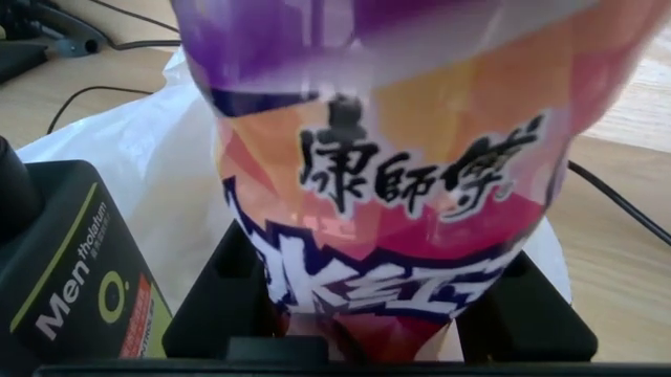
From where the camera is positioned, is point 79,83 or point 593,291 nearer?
point 593,291

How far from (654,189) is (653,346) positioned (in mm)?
146

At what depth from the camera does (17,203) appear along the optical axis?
0.252 ft

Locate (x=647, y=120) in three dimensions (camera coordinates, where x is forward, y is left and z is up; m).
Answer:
(0.292, -0.270, 0.060)

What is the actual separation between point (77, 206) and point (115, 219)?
0.02m

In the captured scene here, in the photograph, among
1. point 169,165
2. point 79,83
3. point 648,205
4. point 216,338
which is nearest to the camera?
point 216,338

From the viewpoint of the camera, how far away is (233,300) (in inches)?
2.96

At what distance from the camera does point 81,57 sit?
1.372ft

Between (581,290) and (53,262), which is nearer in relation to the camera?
(53,262)

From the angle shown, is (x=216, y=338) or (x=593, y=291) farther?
(x=593, y=291)

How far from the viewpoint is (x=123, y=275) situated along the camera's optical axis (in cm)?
11.4

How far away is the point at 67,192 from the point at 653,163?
1.249ft

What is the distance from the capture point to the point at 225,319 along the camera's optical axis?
7.1cm

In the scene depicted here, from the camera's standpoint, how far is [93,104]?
1.037 feet

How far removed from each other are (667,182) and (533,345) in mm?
290

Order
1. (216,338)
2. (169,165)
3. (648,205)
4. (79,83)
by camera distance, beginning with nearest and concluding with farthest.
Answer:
1. (216,338)
2. (169,165)
3. (648,205)
4. (79,83)

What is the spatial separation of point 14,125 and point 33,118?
14mm

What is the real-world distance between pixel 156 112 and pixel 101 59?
0.33 metres

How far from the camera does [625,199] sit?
0.798 feet

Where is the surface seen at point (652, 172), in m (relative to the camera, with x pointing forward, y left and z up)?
(0.268, -0.251, 0.014)

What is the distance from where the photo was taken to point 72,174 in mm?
96

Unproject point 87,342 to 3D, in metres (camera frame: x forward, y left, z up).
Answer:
(0.092, 0.067, -0.041)

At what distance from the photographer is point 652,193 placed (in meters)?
0.25
